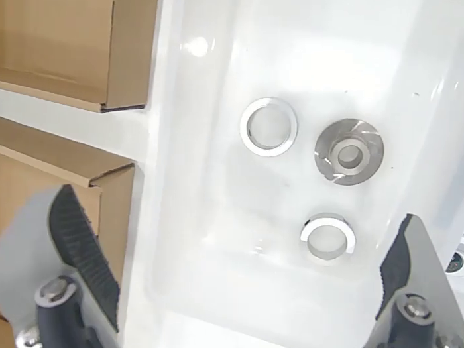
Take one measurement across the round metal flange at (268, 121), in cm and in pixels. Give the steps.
Actual size ≈ 4.9 cm
Edges: (268, 97), (268, 156)
Size in the image = 156 - 97 = 59 px
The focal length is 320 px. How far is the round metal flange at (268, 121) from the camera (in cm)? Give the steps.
Depth = focal length · actual size / size in the image = 320 · 4.9 / 59 = 26.6 cm
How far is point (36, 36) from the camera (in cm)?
30.1
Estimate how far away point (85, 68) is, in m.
0.30
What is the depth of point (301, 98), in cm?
26.6
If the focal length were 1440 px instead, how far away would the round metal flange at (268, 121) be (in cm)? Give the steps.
Depth = focal length · actual size / size in the image = 1440 · 4.9 / 59 = 119.6 cm
